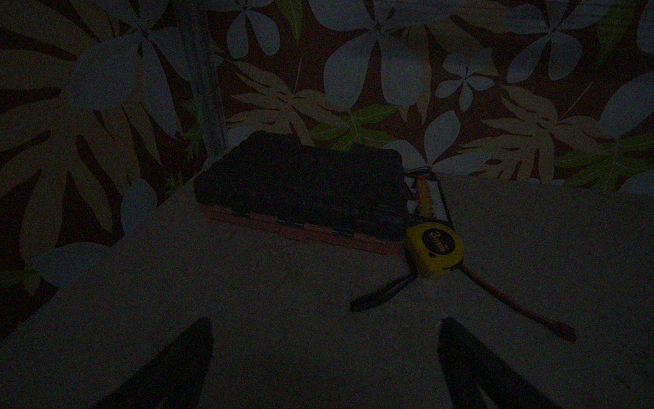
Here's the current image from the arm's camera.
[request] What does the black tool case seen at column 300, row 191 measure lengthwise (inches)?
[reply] ~10 inches
